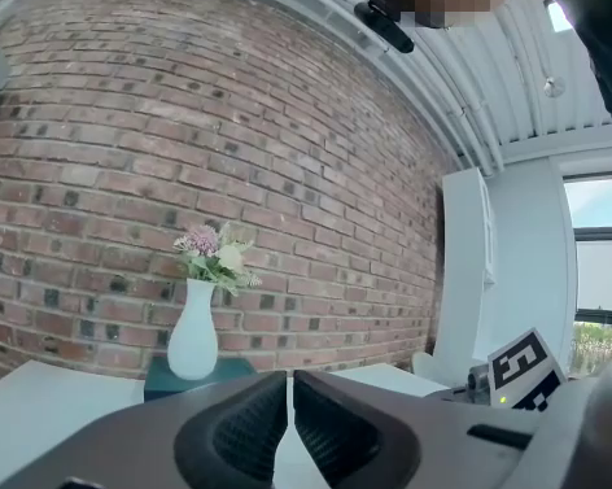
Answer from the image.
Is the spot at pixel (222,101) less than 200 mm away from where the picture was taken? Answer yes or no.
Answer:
No
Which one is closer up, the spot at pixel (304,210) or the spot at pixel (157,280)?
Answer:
the spot at pixel (157,280)
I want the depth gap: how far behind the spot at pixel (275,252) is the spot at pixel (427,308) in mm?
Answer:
Around 550 mm deeper.
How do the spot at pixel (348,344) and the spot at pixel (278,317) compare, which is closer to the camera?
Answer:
It looks like the spot at pixel (278,317) is nearer.
